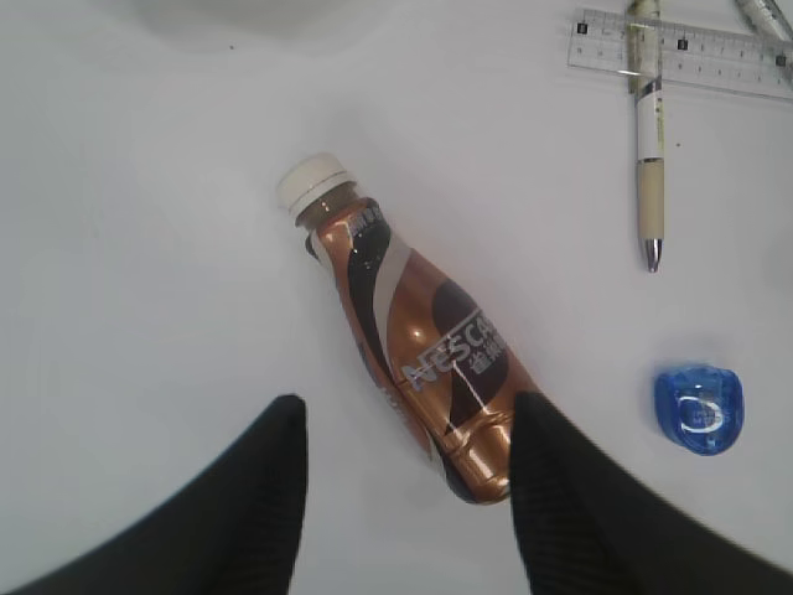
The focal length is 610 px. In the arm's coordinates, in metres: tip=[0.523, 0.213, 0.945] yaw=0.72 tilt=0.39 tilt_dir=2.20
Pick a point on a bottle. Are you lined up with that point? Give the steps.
Bottle: pixel (444, 368)
Spot straight below the gripper: (392, 360)
Gap right in the image ≈ 0.021 m
Gap up in the image ≈ -0.002 m
Image right, in the arm's axes = (cos(yaw), sin(yaw)) = (cos(0.72), sin(0.72)) = (0.752, 0.659)
Image up, in the arm's axes = (-sin(yaw), cos(yaw)) = (-0.659, 0.752)
Move = gap right × image right + gap up × image up = 0.021 × (0.752, 0.659) + (-0.002) × (-0.659, 0.752) = (0.017, 0.012) m
Goal = tip + move = (0.523, 0.213) + (0.017, 0.012) = (0.540, 0.225) m
Distance to move = √(0.017² + 0.012²) = 0.021 m
Lined up (within 0.02 m)? 0.021 ≥ 0.02, so no
